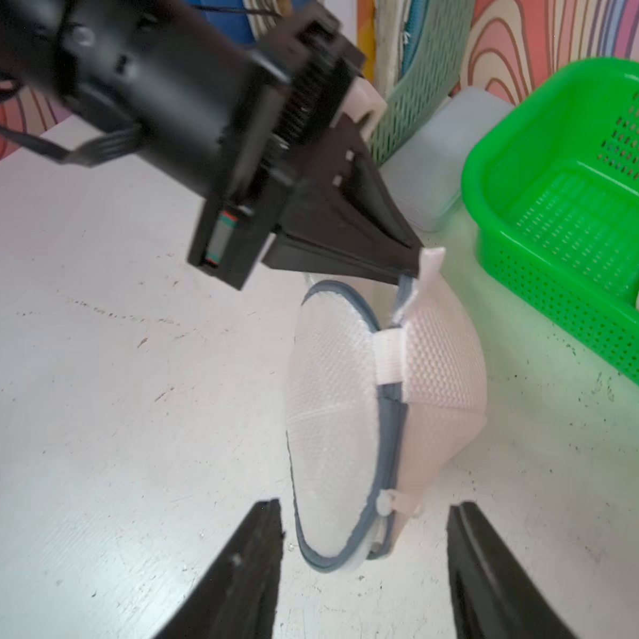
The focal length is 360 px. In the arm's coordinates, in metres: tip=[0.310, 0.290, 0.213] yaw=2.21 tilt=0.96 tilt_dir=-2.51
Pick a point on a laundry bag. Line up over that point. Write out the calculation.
Laundry bag: pixel (375, 399)
Going straight down, the gripper lands at: (372, 525)
Error right in the picture ≈ 0.000 m
Error up in the picture ≈ 0.047 m
Picture right, in the arm's axes = (cos(yaw), sin(yaw)) = (cos(2.21), sin(2.21)) = (-0.597, 0.803)
Picture up, in the arm's axes = (-sin(yaw), cos(yaw)) = (-0.803, -0.597)
Move = error right × picture right + error up × picture up = 0.000 × (-0.597, 0.803) + 0.047 × (-0.803, -0.597) = (-0.038, -0.028) m
New position = tip + move = (0.310, 0.290) + (-0.038, -0.028) = (0.272, 0.262) m
Distance to move = √((-0.038)² + (-0.028)²) = 0.047 m
Lined up already (within 0.02 m)? 0.047 ≥ 0.02, so no
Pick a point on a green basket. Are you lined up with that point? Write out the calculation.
Green basket: pixel (541, 182)
Going straight down, the gripper lands at: (372, 525)
Error right in the picture ≈ 0.197 m
Error up in the picture ≈ 0.335 m
Picture right, in the arm's axes = (cos(yaw), sin(yaw)) = (cos(2.21), sin(2.21)) = (-0.597, 0.803)
Picture up, in the arm's axes = (-sin(yaw), cos(yaw)) = (-0.803, -0.597)
Move = error right × picture right + error up × picture up = 0.197 × (-0.597, 0.803) + 0.335 × (-0.803, -0.597) = (-0.387, -0.042) m
New position = tip + move = (0.310, 0.290) + (-0.387, -0.042) = (-0.077, 0.248) m
Distance to move = √((-0.387)² + (-0.042)²) = 0.389 m
Lined up (within 0.02 m)? 0.389 ≥ 0.02, so no
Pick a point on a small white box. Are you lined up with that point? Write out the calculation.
Small white box: pixel (425, 171)
Going straight down, the gripper lands at: (372, 525)
Error right in the picture ≈ 0.055 m
Error up in the picture ≈ 0.318 m
Picture right, in the arm's axes = (cos(yaw), sin(yaw)) = (cos(2.21), sin(2.21)) = (-0.597, 0.803)
Picture up, in the arm's axes = (-sin(yaw), cos(yaw)) = (-0.803, -0.597)
Move = error right × picture right + error up × picture up = 0.055 × (-0.597, 0.803) + 0.318 × (-0.803, -0.597) = (-0.288, -0.146) m
New position = tip + move = (0.310, 0.290) + (-0.288, -0.146) = (0.022, 0.144) m
Distance to move = √((-0.288)² + (-0.146)²) = 0.323 m
Lined up (within 0.02 m)? 0.323 ≥ 0.02, so no
